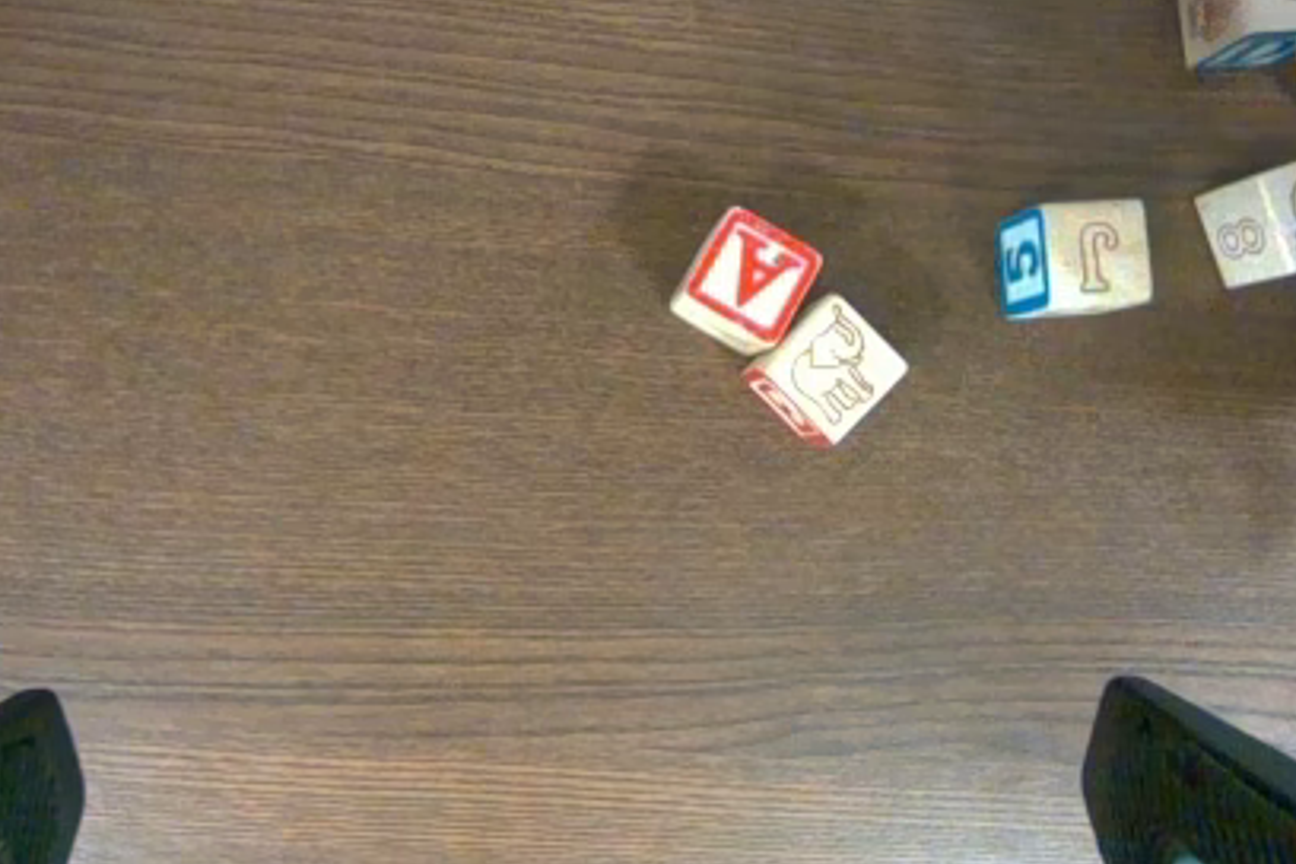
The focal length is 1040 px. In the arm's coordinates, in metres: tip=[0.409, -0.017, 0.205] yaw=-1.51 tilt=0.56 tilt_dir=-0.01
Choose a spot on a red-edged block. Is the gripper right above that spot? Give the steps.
Red-edged block: pixel (748, 284)
Where the gripper would land: (554, 564)
Gap right in the image ≈ 0.053 m
Gap up in the image ≈ 0.080 m
Image right, in the arm's axes = (cos(yaw), sin(yaw)) = (cos(-1.51), sin(-1.51)) = (0.061, -0.998)
Image up, in the arm's axes = (-sin(yaw), cos(yaw)) = (0.998, 0.061)
Move = gap right * image right + gap up * image up = 0.053 * (0.061, -0.998) + 0.080 * (0.998, 0.061) = (0.083, -0.048) m
Goal = tip + move = (0.409, -0.017) + (0.083, -0.048) = (0.492, -0.065) m
Distance to move = sqrt(0.083^2 + (-0.048)^2) = 0.096 m
Lined up (within 0.02 m)? 0.096 >= 0.02, so no
